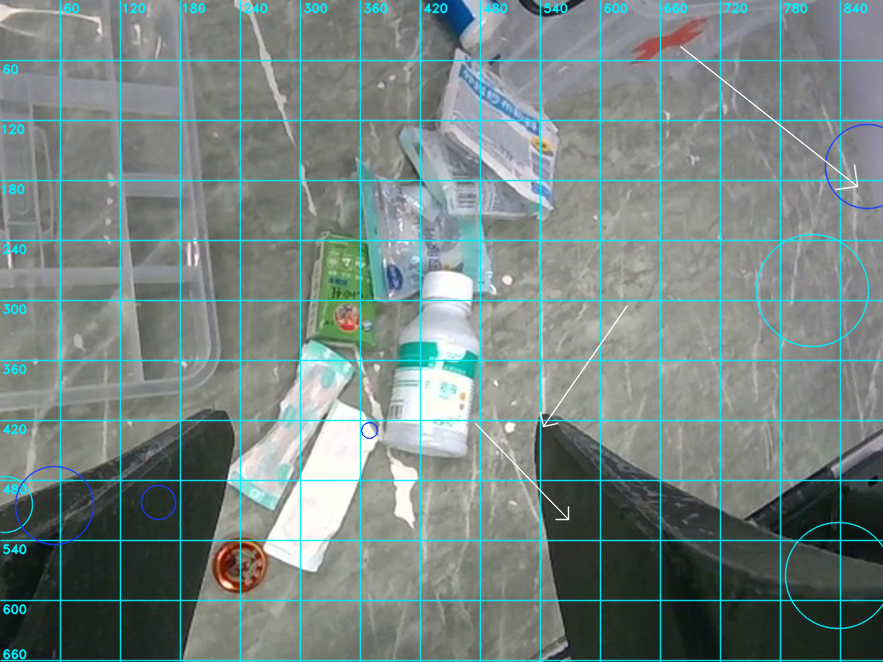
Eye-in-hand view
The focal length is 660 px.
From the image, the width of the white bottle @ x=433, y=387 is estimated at 4.3 centimeters.
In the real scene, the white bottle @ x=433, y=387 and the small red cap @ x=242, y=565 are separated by 12.9 centimeters, point to point.
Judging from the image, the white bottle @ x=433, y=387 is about 10.2 centimeters long.
